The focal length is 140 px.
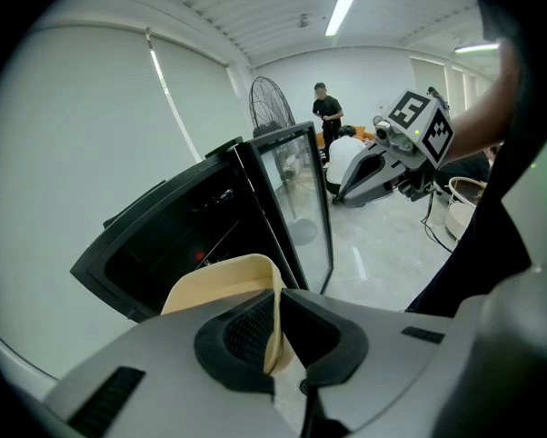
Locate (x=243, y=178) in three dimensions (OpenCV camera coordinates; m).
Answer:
(-0.076, -0.101, 0.331)

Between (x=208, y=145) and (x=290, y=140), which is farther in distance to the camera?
(x=208, y=145)

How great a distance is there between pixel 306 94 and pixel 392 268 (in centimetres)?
389.2

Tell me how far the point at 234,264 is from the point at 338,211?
1.645 m

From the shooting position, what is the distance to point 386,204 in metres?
1.393

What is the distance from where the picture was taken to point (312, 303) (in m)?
0.077

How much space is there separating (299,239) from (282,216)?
20.8 cm

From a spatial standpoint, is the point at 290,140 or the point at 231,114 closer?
the point at 290,140

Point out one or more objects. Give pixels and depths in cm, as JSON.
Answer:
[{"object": "thin beige wall", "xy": [220, 290], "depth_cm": 15.6}]

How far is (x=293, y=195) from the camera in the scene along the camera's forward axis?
1.612 ft

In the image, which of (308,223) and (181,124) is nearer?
(308,223)

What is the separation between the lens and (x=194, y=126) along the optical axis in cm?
116.7

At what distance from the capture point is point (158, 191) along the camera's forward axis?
18.5 centimetres

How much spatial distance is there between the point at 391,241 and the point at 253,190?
1359 millimetres

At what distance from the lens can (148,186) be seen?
0.751 metres

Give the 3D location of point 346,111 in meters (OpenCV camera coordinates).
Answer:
(1.767, -2.622, 2.592)

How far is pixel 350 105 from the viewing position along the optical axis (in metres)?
2.493

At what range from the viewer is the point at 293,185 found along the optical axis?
19.31 inches
